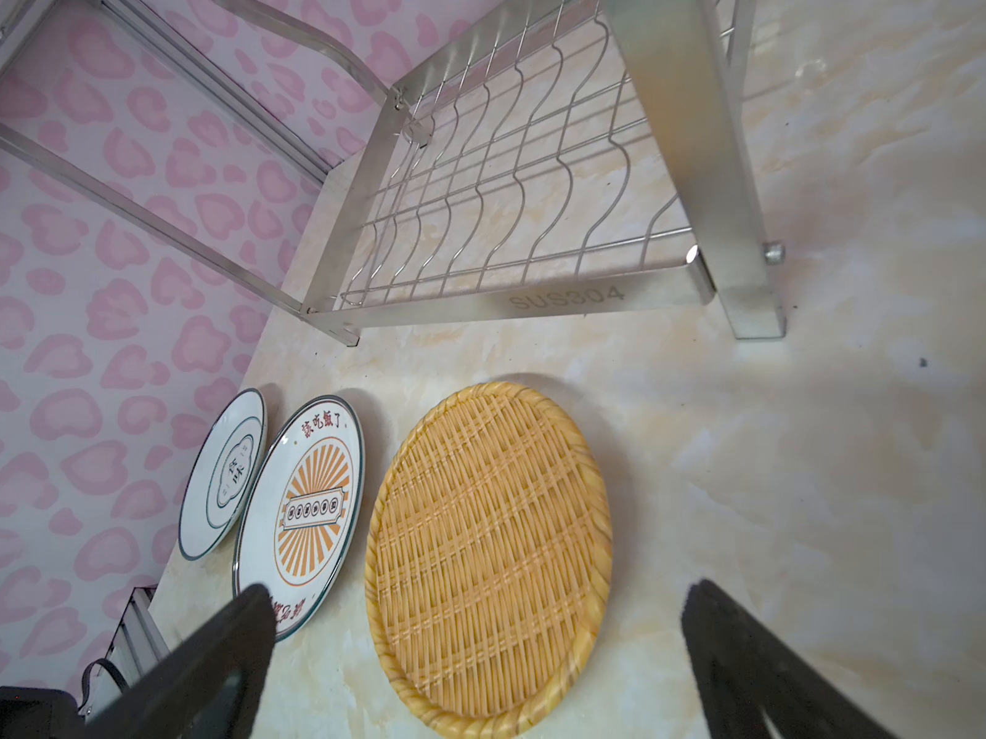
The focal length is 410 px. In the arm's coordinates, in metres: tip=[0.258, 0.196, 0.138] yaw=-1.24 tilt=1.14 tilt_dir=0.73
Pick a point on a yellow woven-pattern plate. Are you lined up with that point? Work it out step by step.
Yellow woven-pattern plate: at (488, 532)
Where the gripper would land if lowered vertically: (670, 620)
Error right in the image ~ -0.094 m
Error up in the image ~ 0.044 m
Image right, in the arm's axes = (cos(yaw), sin(yaw)) = (cos(-1.24), sin(-1.24)) = (0.325, -0.946)
Image up, in the arm's axes = (-sin(yaw), cos(yaw)) = (0.946, 0.325)
Move = error right * image right + error up * image up = -0.094 * (0.325, -0.946) + 0.044 * (0.946, 0.325) = (0.011, 0.103) m
Target = tip + move = (0.258, 0.196) + (0.011, 0.103) = (0.269, 0.299) m
Length of the move = sqrt(0.011**2 + 0.103**2) = 0.104 m
Lined up (within 0.02 m)? 0.104 >= 0.02, so no
